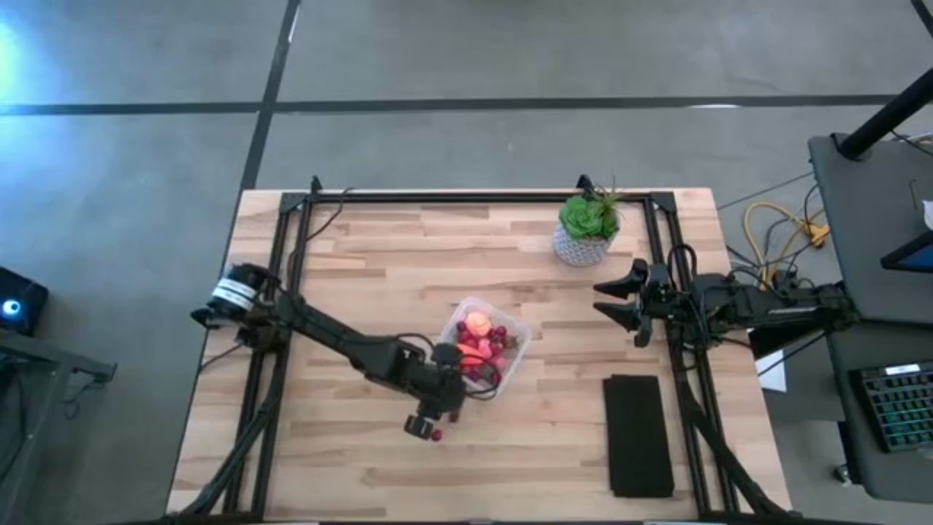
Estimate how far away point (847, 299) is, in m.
0.888
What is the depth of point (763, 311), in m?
0.814
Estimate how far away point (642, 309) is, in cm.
84.3
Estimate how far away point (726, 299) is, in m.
0.746
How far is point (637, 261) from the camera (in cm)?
90.1
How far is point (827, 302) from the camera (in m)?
0.831
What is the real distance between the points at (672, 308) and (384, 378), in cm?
51.8
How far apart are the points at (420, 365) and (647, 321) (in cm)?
39.5
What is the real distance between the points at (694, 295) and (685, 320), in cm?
7.0
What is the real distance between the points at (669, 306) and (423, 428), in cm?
50.0
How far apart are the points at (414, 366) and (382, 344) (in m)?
0.070
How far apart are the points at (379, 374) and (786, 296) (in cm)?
73.1
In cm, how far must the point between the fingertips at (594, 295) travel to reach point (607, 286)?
3.3
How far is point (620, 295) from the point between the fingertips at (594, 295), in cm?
6.2
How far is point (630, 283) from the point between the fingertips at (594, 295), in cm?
7.3
